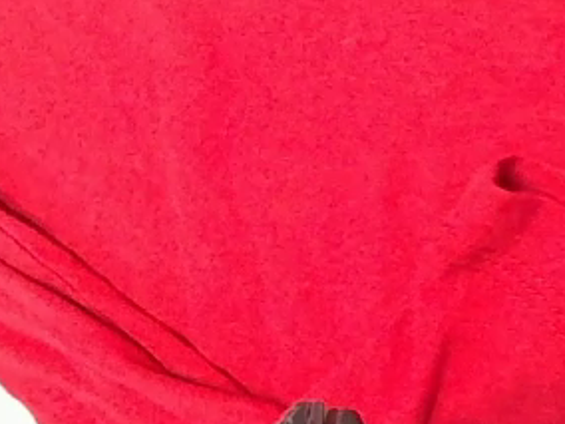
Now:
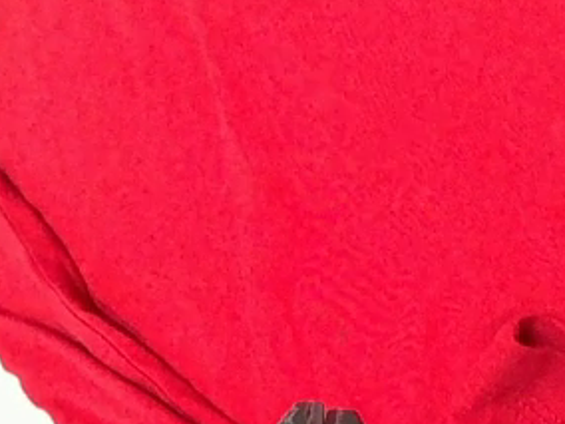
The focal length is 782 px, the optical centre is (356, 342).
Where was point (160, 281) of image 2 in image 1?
[65, 157]
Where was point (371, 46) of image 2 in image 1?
out of view
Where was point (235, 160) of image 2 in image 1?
out of view
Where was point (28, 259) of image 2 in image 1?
out of view
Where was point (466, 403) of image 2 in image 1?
[435, 274]
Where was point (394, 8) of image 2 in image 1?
out of view
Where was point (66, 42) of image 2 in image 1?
out of view
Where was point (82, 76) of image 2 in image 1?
out of view
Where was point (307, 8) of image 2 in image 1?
out of view
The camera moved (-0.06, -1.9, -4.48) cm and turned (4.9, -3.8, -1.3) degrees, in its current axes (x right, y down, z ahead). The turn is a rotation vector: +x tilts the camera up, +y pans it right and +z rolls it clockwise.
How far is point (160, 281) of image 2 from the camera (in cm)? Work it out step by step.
Same point in image 1: (65, 157)
Lens distortion: small
Without the rotation = (65, 157) rotated by (-4.9, 3.8, 1.3) degrees = (130, 224)
Shift in y = 224 − 281 = -57 px
Pixels from centre = 224 − 342 = -118 px
Depth = (focal length × move down − pixels from centre × move ahead) ÷ shift = (782 × (-1.9) − (-118) × (-4.48)) ÷ (-57) = (-1485.8 − 528.64) ÷ (-57) = -2014.44 ÷ (-57) = 35.3 cm
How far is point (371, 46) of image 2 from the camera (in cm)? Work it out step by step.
Same point in image 1: out of view, so can't triangulate
Estimated depth ≈ 26.6 cm
